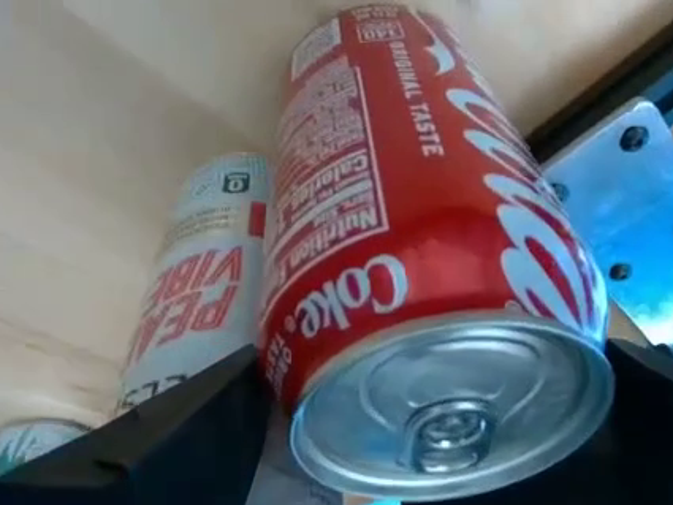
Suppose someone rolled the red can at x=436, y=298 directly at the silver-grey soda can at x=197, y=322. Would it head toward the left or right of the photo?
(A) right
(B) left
(B)
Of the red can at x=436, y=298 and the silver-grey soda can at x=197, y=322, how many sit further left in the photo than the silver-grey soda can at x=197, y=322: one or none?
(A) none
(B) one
(A)
